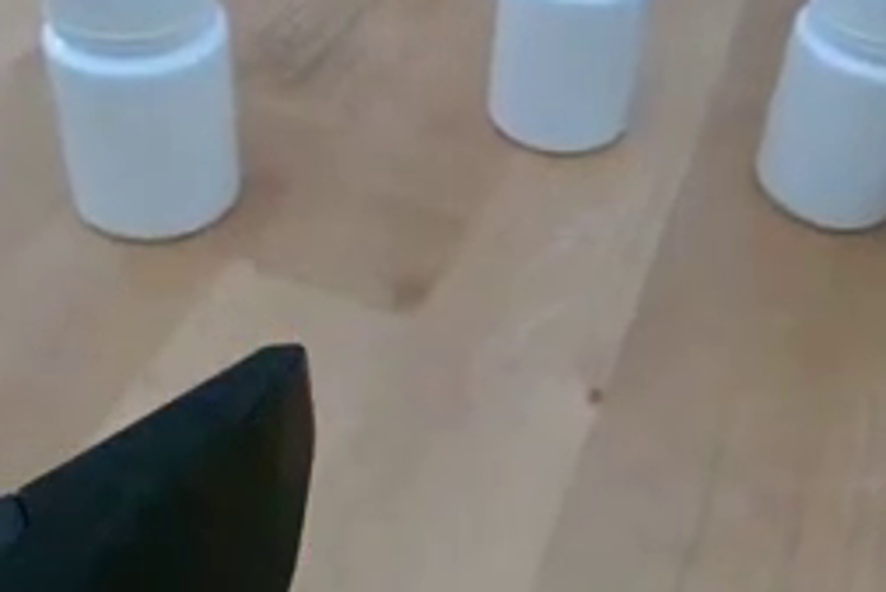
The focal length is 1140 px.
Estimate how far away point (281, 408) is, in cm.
9.6
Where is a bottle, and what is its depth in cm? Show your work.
Position in the image: (134, 36)
Edge pixels: (49, 79), (227, 63)
Apparent size = sqrt((227 - 49)^2 + (79 - 63)^2) = 179 px
Physical size ≈ 3.7 cm
Depth = focal length * physical size / apparent size = 1140 * 3.7 / 179 = 23.6 cm
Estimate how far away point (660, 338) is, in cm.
26.6
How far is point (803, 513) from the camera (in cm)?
23.3
